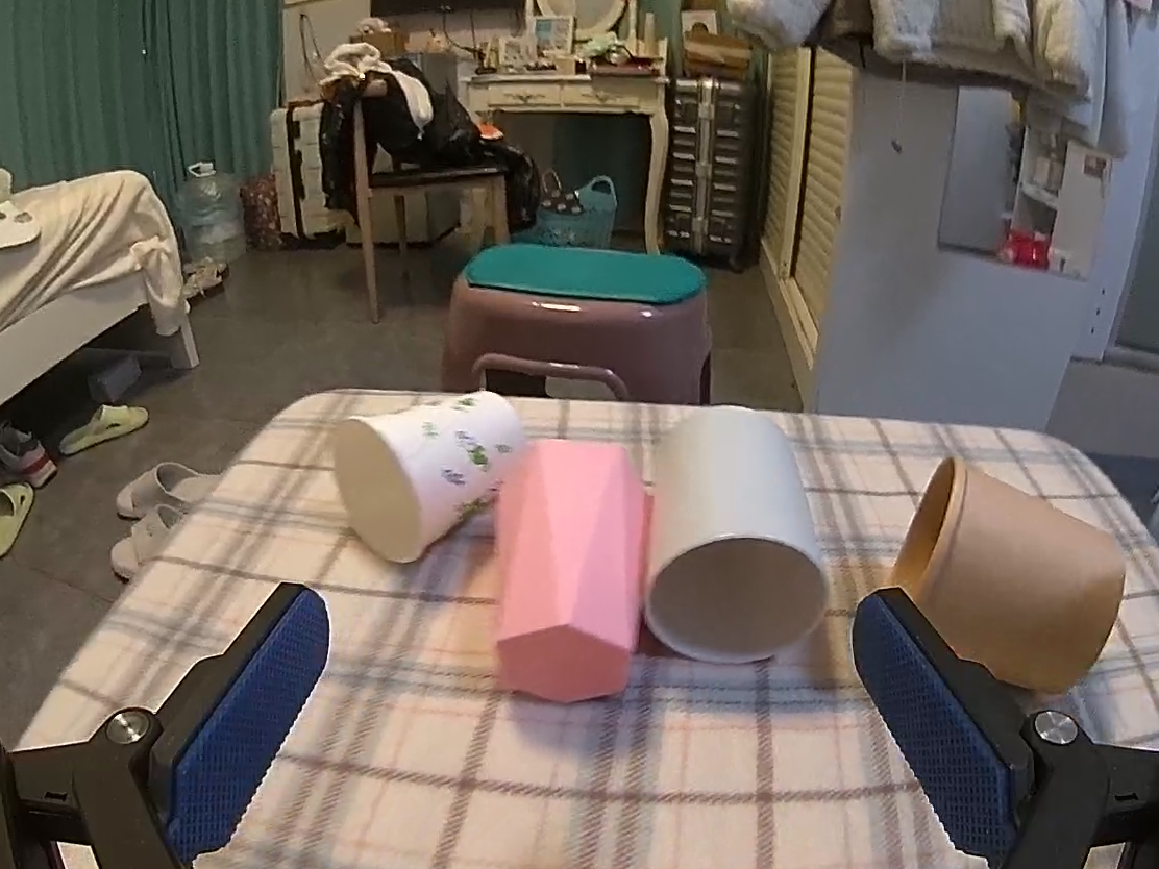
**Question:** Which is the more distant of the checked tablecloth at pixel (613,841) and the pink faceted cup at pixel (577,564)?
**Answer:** Looks like the pink faceted cup.

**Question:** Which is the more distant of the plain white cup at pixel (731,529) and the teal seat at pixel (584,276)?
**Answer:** Looks like the teal seat.

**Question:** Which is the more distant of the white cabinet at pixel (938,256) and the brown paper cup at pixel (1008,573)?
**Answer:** Looks like the white cabinet.

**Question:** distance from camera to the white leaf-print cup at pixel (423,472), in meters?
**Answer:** Depth: 0.270 meters.

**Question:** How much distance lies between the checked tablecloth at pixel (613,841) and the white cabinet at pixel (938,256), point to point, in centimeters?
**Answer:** The distance is about 122.5 centimeters.

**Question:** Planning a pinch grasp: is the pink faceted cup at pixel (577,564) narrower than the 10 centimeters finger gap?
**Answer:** Yes.

